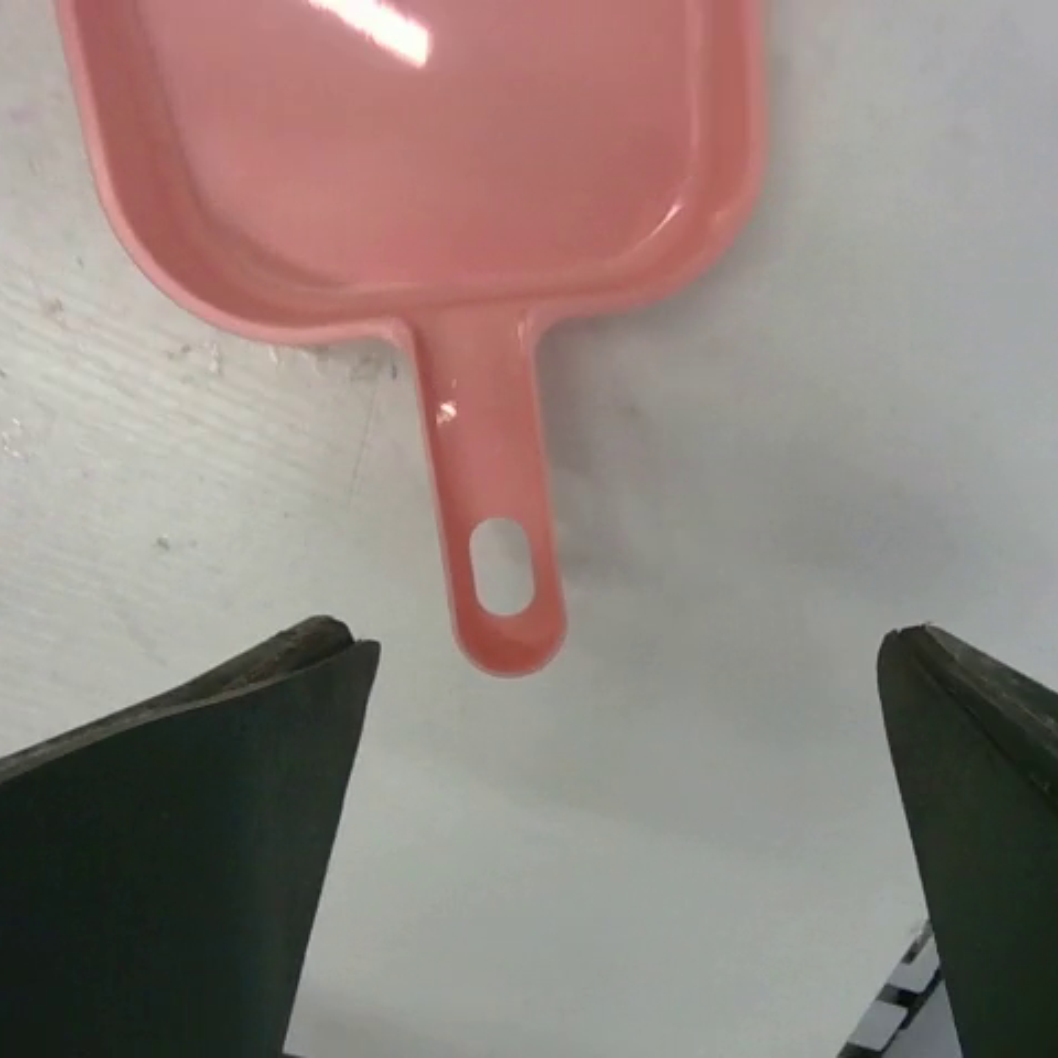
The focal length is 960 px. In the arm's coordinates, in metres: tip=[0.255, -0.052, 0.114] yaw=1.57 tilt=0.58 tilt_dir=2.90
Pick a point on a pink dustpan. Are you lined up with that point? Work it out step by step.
Pink dustpan: pixel (435, 175)
Going straight down, the gripper lands at: (560, 471)
Offset right in the image ≈ -0.028 m
Offset up in the image ≈ 0.074 m
Image right, in the arm's axes = (cos(yaw), sin(yaw)) = (cos(1.57), sin(1.57)) = (0.001, 1.000)
Image up, in the arm's axes = (-sin(yaw), cos(yaw)) = (-1.000, 0.001)
Move = offset right · image right + offset up · image up = -0.028 · (0.001, 1.000) + 0.074 · (-1.000, 0.001) = (-0.074, -0.028) m
Goal = tip + move = (0.255, -0.052) + (-0.074, -0.028) = (0.181, -0.080) m
Length of the move = √((-0.074)² + (-0.028)²) = 0.079 m
Lined up (within 0.02 m)? 0.079 ≥ 0.02, so no
